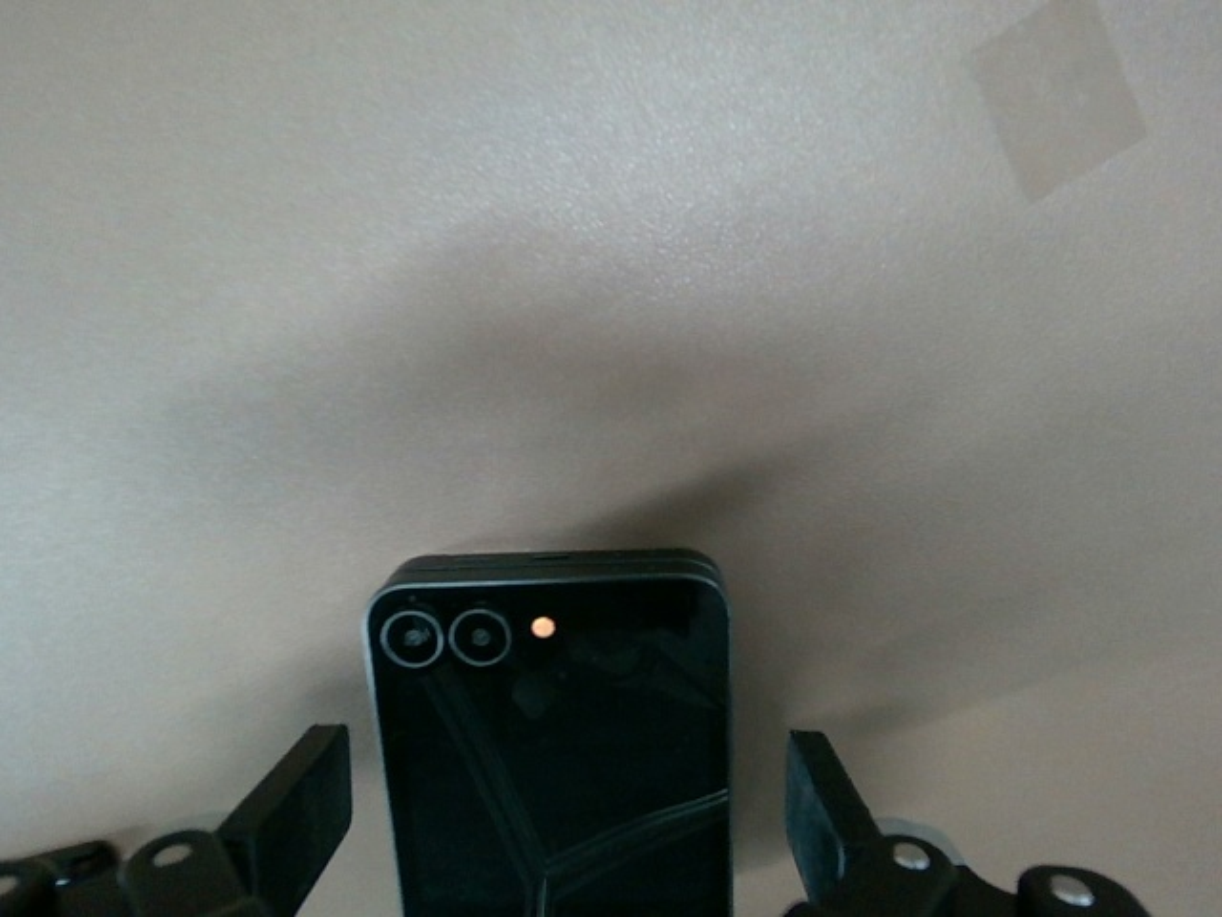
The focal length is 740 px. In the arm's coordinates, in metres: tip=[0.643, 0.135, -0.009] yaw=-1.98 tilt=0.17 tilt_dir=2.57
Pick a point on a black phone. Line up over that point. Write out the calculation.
Black phone: pixel (554, 746)
Spot straight below the gripper: (570, 746)
Error right in the image ≈ -0.003 m
Error up in the image ≈ 0.011 m
Image right, in the arm's axes = (cos(yaw), sin(yaw)) = (cos(-1.98), sin(-1.98)) = (-0.398, -0.917)
Image up, in the arm's axes = (-sin(yaw), cos(yaw)) = (0.917, -0.398)
Move = error right * image right + error up * image up = -0.003 * (-0.398, -0.917) + 0.011 * (0.917, -0.398) = (0.011, -0.002) m
Target = tip + move = (0.643, 0.135) + (0.011, -0.002) = (0.654, 0.133) m
Length of the move = sqrt(0.011^2 + (-0.002)^2) = 0.011 m
Lined up to begin with (within 0.02 m)? 0.011 < 0.02, so yes
